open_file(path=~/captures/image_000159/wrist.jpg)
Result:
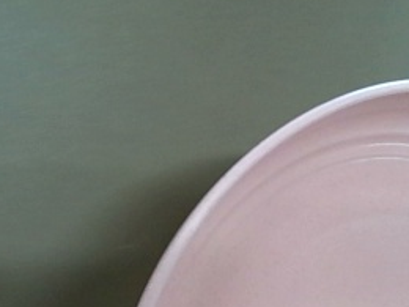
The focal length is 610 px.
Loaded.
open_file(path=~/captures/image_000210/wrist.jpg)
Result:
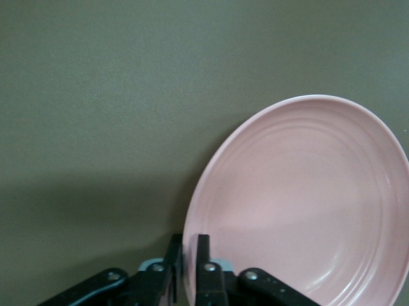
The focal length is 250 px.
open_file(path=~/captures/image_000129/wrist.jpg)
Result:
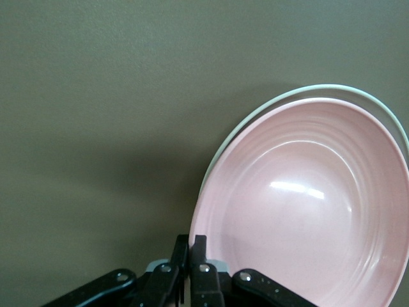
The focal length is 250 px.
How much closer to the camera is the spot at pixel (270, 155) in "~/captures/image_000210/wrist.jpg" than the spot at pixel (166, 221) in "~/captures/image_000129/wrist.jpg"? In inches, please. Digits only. 1.1
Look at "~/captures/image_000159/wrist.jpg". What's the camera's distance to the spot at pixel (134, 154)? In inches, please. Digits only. 9.0
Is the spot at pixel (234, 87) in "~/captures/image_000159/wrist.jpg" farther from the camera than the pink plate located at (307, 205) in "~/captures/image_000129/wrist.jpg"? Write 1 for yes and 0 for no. 1
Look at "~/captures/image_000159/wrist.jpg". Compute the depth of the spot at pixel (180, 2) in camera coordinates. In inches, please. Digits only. 9.4
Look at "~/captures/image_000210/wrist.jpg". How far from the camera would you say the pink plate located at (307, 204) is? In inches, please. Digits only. 7.4
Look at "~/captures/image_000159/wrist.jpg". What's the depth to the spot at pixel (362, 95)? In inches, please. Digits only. 6.8
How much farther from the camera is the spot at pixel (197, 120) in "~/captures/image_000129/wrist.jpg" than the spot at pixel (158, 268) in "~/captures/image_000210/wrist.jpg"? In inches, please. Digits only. 2.9
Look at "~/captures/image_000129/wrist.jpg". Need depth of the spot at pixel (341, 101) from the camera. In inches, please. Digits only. 6.5
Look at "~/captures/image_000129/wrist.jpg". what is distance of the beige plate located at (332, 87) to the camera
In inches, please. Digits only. 8.1
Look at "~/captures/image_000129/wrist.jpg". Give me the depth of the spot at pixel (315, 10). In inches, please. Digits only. 7.5
